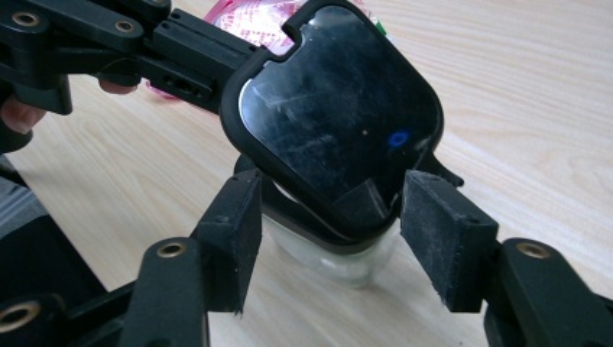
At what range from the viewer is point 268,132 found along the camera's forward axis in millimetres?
110

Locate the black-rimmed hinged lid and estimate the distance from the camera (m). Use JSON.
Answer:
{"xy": [340, 114], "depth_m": 0.122}

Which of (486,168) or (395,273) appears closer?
(395,273)

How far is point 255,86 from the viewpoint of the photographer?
111 millimetres

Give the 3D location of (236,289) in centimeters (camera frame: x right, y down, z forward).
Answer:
(-1.5, 2.5, 6.8)

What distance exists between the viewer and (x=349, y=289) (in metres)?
0.19

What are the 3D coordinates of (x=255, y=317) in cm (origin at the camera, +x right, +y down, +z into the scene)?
(-3.0, 8.6, 18.7)

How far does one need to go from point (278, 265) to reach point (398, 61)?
0.456 ft

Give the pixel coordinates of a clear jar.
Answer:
(340, 256)

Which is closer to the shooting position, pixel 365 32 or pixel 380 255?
pixel 365 32

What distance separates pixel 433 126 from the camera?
13.6cm

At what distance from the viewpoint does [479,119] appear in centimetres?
23.7

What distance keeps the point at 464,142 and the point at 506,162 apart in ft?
0.10

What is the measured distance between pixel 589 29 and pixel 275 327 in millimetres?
348

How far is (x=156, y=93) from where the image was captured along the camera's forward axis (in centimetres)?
30.9

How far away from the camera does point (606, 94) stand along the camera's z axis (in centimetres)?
23.1

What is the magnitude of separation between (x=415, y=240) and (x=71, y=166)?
1.013 feet

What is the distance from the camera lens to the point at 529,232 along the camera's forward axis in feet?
0.62
